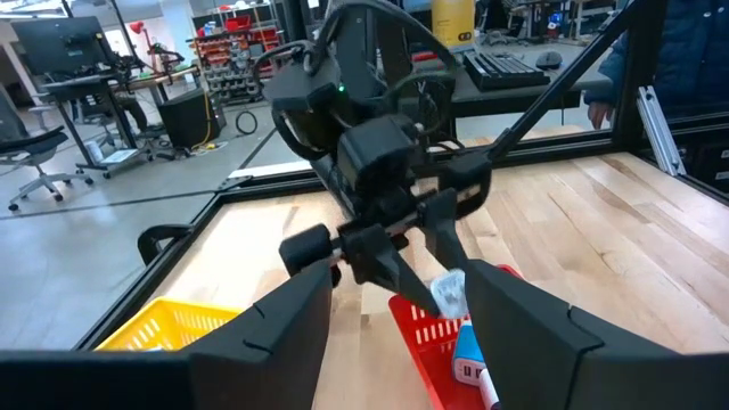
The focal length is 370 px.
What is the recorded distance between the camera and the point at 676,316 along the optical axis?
0.313 metres

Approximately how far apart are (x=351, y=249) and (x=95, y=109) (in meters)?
4.467

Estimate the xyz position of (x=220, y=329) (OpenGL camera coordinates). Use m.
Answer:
(-0.026, -0.021, -0.064)

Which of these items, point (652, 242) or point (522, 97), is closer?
point (652, 242)

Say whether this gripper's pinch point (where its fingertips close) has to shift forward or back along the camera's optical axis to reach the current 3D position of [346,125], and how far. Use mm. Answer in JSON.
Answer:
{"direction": "forward", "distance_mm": 185}

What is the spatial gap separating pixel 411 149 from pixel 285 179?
49.2cm

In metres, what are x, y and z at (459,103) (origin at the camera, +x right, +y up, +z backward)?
(0.219, 0.252, -0.880)

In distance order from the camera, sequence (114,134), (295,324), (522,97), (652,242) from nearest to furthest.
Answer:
(295,324)
(652,242)
(522,97)
(114,134)

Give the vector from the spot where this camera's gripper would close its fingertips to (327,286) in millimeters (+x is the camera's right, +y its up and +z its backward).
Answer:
(-20, -1, 16)

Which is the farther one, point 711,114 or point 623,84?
point 711,114

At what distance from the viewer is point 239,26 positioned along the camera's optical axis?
4.736 meters

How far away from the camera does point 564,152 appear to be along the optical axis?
0.624 metres

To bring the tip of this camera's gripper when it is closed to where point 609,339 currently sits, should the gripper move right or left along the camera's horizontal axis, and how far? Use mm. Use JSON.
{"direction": "right", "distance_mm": 30}

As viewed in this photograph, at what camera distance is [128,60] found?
12.210 ft

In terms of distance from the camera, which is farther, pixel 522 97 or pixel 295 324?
pixel 522 97

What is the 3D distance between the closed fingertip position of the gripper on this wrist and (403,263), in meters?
0.150

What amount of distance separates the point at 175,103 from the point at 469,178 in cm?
417.7

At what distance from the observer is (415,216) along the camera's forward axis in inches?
11.84

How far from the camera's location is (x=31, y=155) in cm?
334.7

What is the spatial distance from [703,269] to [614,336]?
0.412m

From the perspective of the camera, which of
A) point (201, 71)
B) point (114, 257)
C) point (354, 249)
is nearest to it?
point (354, 249)

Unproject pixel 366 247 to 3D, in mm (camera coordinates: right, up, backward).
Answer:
(-1, -28, -263)

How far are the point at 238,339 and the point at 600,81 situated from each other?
880 mm

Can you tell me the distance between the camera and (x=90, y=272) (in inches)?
87.38

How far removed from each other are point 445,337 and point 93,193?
414.2 cm

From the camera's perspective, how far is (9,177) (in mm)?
3838

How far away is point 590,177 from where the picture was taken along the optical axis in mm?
556
